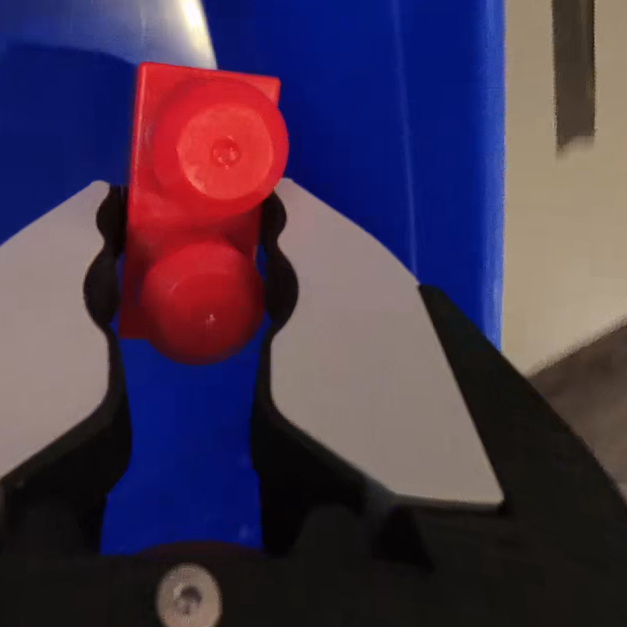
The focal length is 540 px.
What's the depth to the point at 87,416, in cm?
6.8

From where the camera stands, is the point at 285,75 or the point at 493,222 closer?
point at 493,222

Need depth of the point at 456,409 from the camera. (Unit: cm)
8.1

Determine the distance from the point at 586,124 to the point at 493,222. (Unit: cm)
19.0

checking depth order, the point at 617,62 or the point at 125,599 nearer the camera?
point at 125,599

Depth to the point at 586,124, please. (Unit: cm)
29.6

